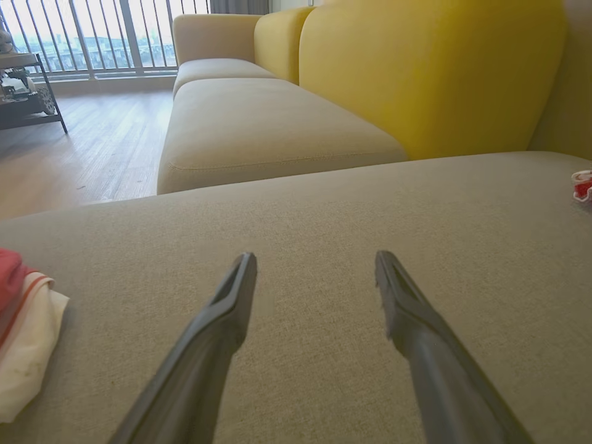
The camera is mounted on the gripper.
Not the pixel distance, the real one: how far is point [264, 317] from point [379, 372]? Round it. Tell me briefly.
Best guess: 3 in.
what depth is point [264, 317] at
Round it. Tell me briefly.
I'd estimate 9 in.
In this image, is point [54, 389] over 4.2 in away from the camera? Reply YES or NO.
YES.
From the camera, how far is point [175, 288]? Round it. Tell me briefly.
That's 10 in.
